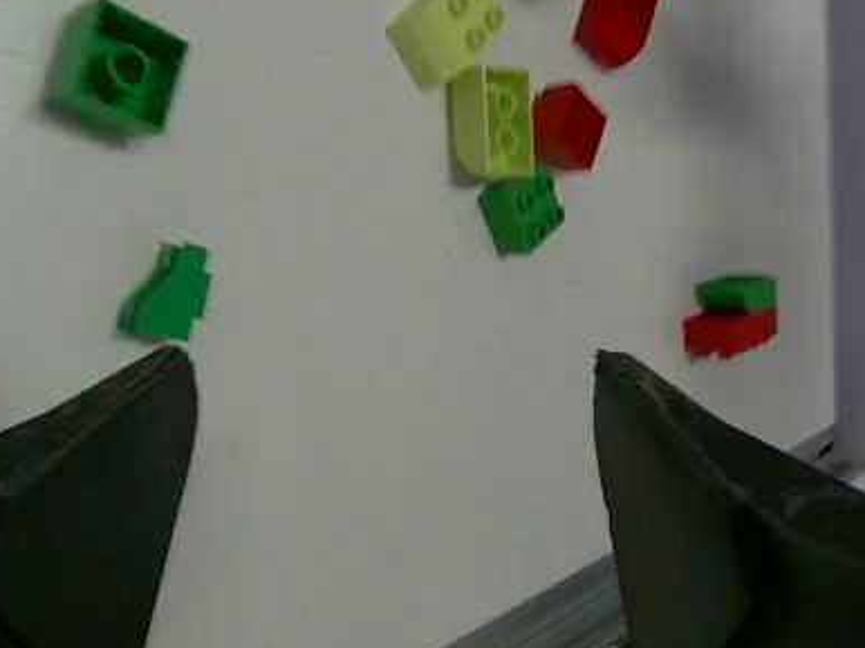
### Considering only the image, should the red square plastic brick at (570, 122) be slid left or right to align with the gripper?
Left

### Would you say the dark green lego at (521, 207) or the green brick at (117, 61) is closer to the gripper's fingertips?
The green brick

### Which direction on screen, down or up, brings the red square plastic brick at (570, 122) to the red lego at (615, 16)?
Up

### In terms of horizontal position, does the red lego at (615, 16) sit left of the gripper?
Nope

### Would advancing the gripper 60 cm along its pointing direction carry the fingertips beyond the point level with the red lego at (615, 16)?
Yep

